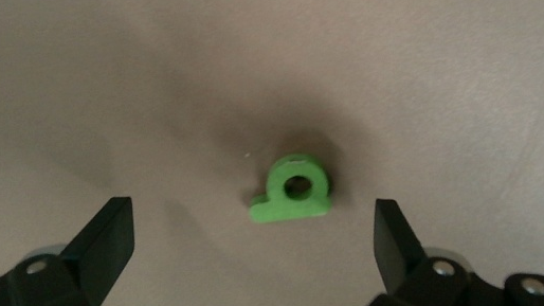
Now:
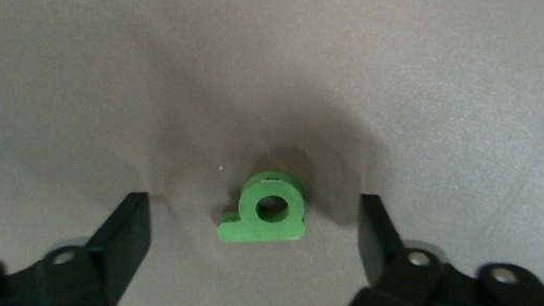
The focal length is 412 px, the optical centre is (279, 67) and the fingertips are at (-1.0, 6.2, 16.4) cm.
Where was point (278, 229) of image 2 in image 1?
[306, 206]
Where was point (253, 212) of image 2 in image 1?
[281, 192]
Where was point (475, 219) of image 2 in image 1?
[491, 184]
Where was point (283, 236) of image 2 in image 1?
[310, 213]
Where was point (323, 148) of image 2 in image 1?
[340, 128]
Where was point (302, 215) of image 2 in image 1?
[326, 192]
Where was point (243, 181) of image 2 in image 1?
[270, 165]
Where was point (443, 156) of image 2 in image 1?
[454, 126]
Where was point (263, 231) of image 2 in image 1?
[292, 210]
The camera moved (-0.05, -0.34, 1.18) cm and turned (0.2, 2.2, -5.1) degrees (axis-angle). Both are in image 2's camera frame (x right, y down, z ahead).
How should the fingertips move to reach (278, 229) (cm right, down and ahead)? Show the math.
Match in image 1: (306, 206)
Lens distortion: small
Corrected for the turn = (306, 206) rotated by (-0.2, -2.2, 5.1) degrees = (278, 209)
Parallax in y = 209 - 229 = -20 px
Pixels from centre = 209 - 67 = 142 px
Depth = (focal length * move down - pixels from centre * move ahead) / parallax = (412 * (-0.34) - 142 * 1.18) / (-20) = (-140.08 - 167.56) / (-20) = -307.64 / (-20) = 15.4 cm
Right of the camera = (x - centre x) * depth / focal length = (278 - 279) * 15.4 / 412 = 0.0 cm
Down from the camera = (y - centre y) * depth / focal length = (229 - 67) * 15.4 / 412 = 6.1 cm
Offset = (right, down, depth) - fingertips = (0.0, 6.1, 15.4) - (-1.0, 6.2, 16.4) = (1.0, -0.1, -1.0) cm
Would the fingertips close on that exact spot? yes
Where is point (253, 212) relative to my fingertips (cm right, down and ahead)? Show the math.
Match in image 1: (281, 192)
Lens distortion: small
Corrected for the turn = (281, 192) rotated by (-0.2, -2.2, 5.1) degrees = (254, 193)
Parallax in y = 193 - 212 = -19 px
Pixels from centre = 193 - 67 = 126 px
Depth = (focal length * move down - pixels from centre * move ahead) / parallax = (412 * (-0.34) - 126 * 1.18) / (-19) = (-140.08 - 148.68) / (-19) = -288.76 / (-19) = 15.2 cm
Right of the camera = (x - centre x) * depth / focal length = (253 - 279) * 15.2 / 412 = -1.0 cm
Down from the camera = (y - centre y) * depth / focal length = (212 - 67) * 15.2 / 412 = 5.3 cm
Offset = (right, down, depth) - fingertips = (-1.0, 5.3, 15.2) - (-1.0, 6.2, 16.4) = (0.0, -0.9, -1.2) cm
Would the fingertips close on that exact spot? yes
